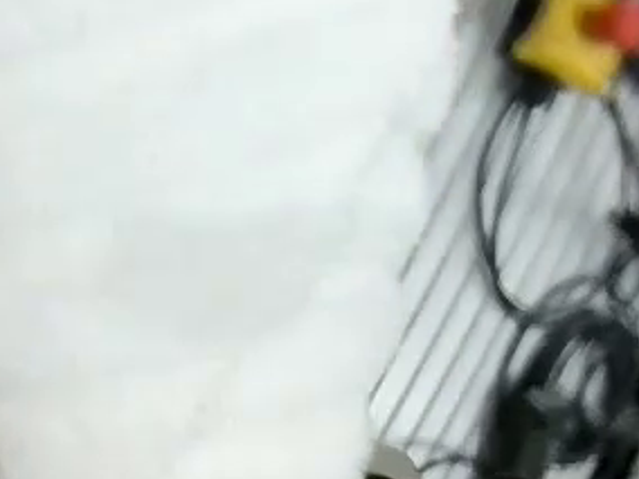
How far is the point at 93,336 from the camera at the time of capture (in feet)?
0.29

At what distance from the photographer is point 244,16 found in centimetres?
8.3

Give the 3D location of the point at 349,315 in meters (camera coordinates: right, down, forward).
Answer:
(0.004, 0.009, 0.097)

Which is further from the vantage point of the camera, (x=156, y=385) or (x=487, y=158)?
(x=487, y=158)

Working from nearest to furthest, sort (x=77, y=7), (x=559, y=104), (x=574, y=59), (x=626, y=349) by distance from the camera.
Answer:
1. (x=77, y=7)
2. (x=574, y=59)
3. (x=559, y=104)
4. (x=626, y=349)

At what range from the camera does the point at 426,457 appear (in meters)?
0.66

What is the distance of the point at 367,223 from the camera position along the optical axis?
9.4 centimetres

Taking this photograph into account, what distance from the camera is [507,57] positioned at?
619mm

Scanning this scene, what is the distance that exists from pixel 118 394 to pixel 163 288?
1.4 cm

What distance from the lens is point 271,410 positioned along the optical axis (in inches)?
3.69

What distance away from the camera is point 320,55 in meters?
0.09

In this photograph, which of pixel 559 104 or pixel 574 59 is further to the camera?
pixel 559 104

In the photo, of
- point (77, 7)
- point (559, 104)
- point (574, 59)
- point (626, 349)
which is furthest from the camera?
point (626, 349)

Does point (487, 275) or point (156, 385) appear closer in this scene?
point (156, 385)

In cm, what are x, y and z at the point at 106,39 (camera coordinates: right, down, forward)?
(-2.1, -2.0, 8.0)

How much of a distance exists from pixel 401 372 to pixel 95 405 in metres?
0.55

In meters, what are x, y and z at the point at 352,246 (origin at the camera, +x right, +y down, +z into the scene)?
(0.004, 0.001, 0.094)

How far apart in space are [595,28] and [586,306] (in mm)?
265

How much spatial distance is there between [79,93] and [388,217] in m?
0.04

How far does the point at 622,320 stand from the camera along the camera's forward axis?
0.74m

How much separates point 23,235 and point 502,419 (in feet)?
2.14

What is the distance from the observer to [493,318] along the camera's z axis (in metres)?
0.67
